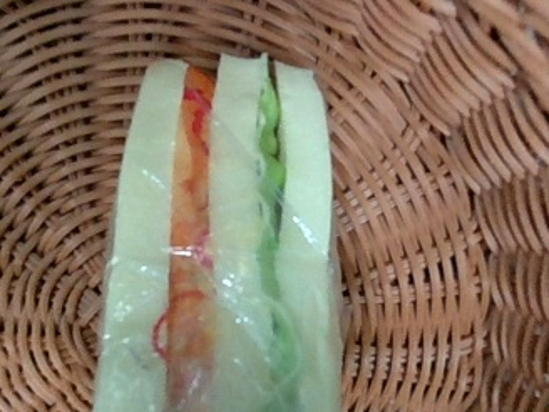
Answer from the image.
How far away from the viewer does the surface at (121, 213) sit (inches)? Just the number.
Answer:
5.6
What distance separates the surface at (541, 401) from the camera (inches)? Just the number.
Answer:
7.2
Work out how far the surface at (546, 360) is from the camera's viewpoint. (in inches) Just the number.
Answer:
7.2
